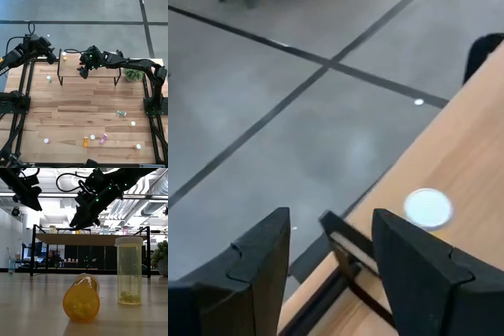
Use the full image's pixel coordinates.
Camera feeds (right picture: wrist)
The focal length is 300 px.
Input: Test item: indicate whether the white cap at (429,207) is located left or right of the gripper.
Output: That's right.
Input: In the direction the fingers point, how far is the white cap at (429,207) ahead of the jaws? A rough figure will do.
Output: 8 cm from the fingertips.
